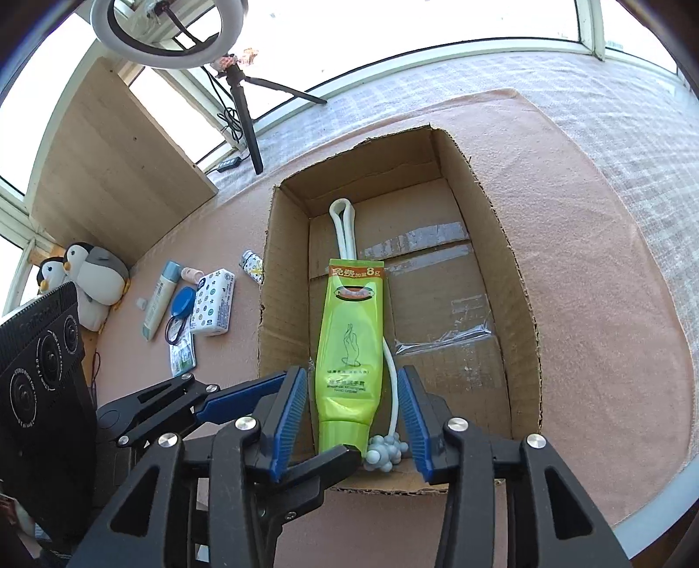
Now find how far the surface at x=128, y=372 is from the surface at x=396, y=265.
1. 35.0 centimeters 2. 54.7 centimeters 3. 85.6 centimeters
2
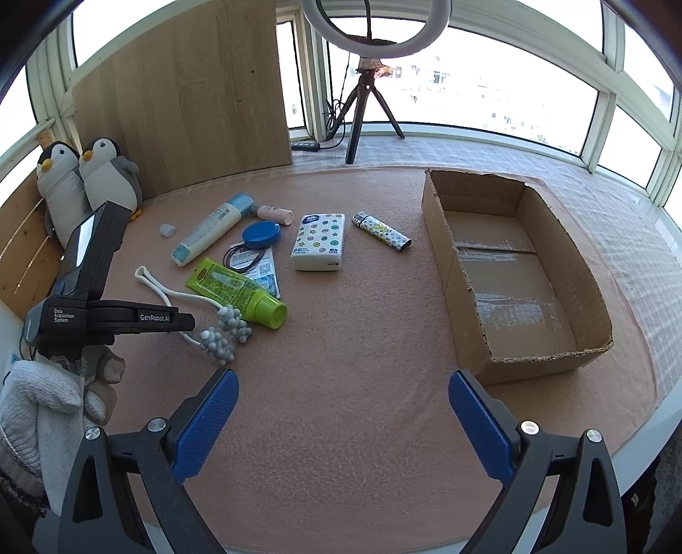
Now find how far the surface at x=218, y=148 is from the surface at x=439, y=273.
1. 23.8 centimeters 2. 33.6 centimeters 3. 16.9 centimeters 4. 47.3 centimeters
4
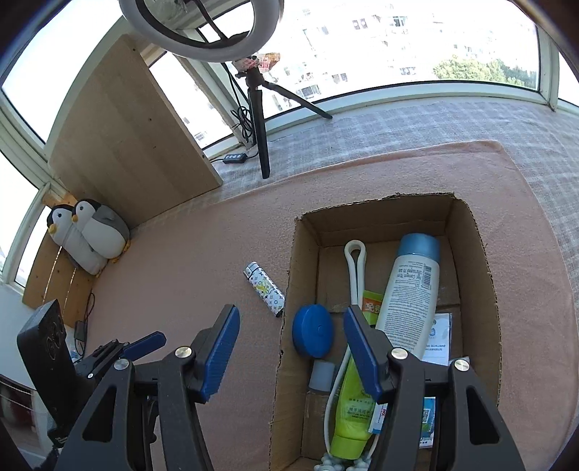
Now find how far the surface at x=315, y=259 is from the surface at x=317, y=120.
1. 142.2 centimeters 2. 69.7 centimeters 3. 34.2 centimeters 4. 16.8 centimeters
3
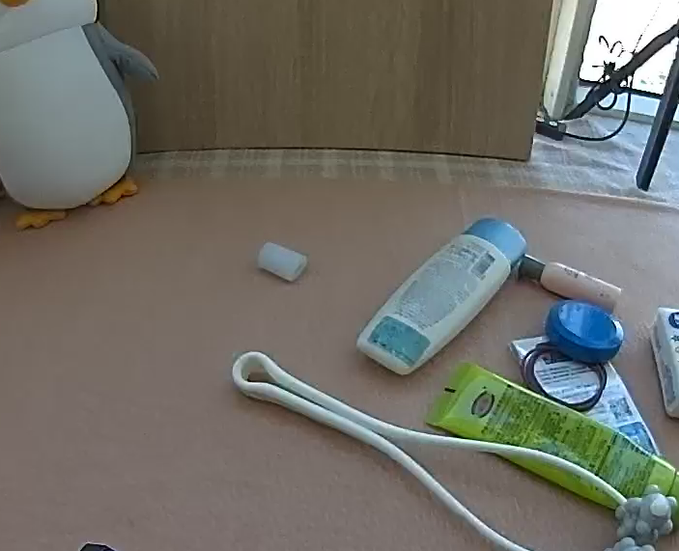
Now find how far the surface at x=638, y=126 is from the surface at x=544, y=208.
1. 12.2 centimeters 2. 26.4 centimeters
2
